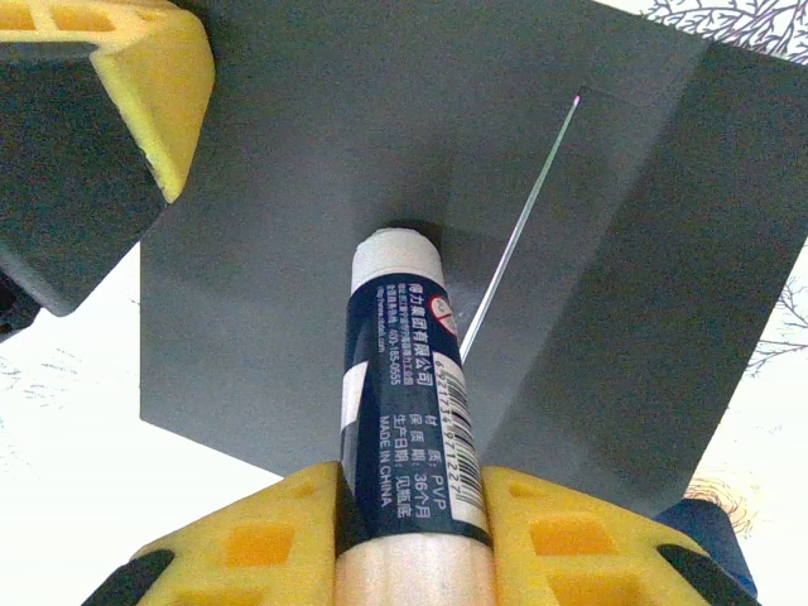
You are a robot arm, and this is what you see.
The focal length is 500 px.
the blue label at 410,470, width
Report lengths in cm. approximately 2.3 centimeters
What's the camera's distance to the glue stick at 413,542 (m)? approximately 0.068 meters
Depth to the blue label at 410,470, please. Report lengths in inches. approximately 3.0 inches
